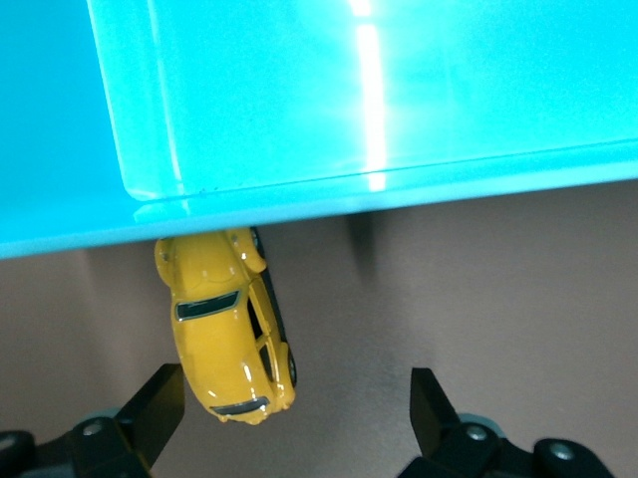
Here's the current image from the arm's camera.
Homework: given the wrist camera view, must the robot's hand move up or down to point directly at the yellow beetle car?
up
Forward gap along the approach axis between gripper tips and the yellow beetle car? No need to be exact.
7 mm
In the photo, does the yellow beetle car appear to the left of the hand?
yes
